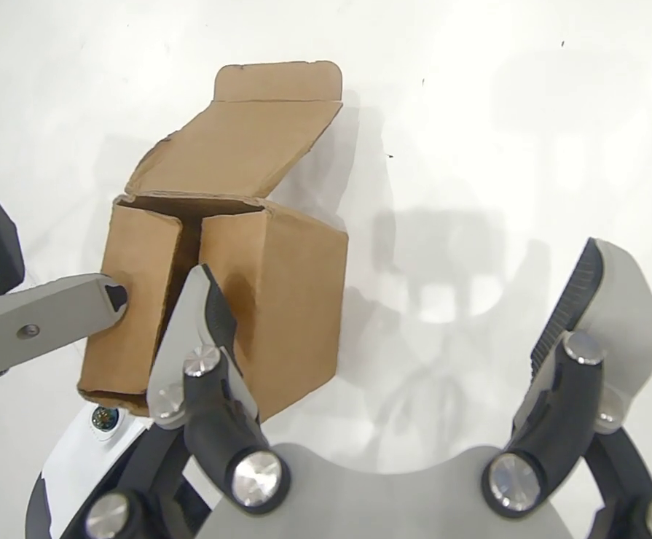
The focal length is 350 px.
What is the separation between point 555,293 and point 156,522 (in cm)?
17.2

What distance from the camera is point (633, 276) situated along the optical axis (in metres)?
0.071

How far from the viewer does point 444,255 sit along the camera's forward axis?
17.8 centimetres

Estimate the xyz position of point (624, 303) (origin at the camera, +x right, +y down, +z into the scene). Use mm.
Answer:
(65, 8, 68)

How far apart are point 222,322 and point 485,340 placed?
126 millimetres

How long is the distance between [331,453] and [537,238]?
0.156 metres

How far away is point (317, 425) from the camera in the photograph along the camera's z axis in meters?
0.198

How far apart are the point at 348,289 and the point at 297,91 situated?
106 millimetres

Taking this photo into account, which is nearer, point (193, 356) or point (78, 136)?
point (193, 356)

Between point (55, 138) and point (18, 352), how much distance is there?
0.244m

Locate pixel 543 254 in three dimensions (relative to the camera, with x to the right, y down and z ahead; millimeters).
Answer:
(109, -7, 161)

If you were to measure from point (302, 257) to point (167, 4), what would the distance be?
0.819 feet

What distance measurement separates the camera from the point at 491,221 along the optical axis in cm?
17.1

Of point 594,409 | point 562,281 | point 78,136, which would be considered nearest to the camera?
point 594,409

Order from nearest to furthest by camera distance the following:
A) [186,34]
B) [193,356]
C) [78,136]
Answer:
[193,356]
[186,34]
[78,136]

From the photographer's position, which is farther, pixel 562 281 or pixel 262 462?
pixel 562 281

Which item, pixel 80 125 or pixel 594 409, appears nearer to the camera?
pixel 594 409

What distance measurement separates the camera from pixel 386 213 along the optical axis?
19.1 cm

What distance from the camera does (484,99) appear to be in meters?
0.175

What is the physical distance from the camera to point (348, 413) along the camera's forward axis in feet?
0.631

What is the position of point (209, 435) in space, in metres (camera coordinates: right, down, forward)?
(-0.023, 0.033, 0.076)

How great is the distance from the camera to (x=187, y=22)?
0.253m

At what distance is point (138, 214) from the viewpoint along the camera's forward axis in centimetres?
14.7
